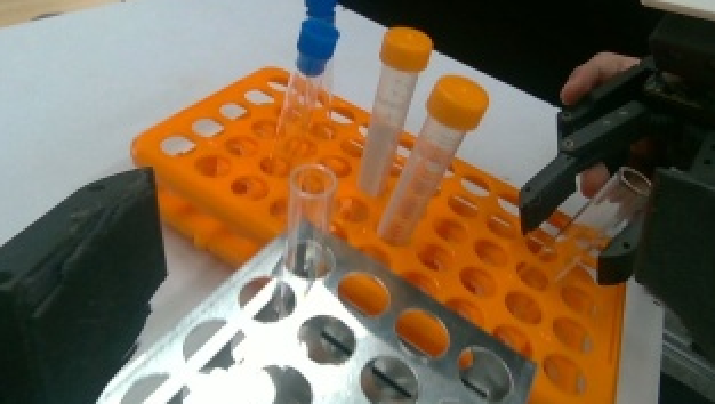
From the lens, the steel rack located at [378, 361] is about 6 in away.
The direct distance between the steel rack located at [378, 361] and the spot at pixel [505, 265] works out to 4 in.
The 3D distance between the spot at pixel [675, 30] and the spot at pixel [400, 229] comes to 6 in.
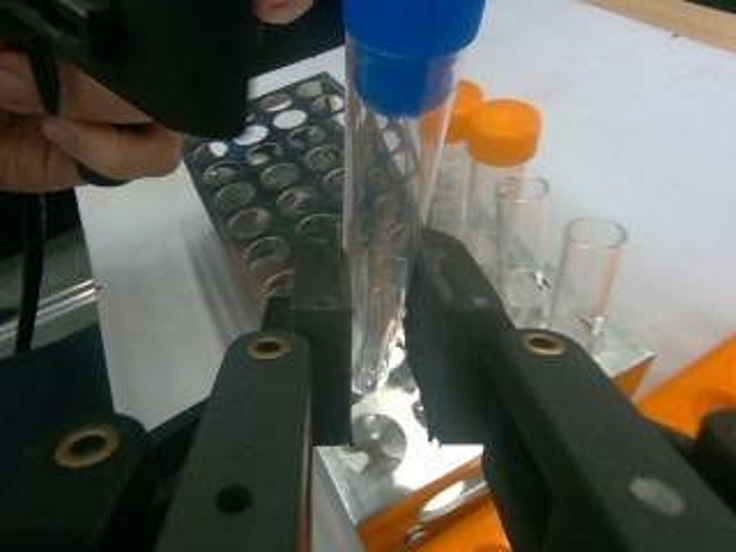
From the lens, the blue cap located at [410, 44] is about 2 in away.
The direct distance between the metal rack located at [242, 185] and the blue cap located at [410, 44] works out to 8 in.
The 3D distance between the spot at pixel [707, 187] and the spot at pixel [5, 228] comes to 54 in.
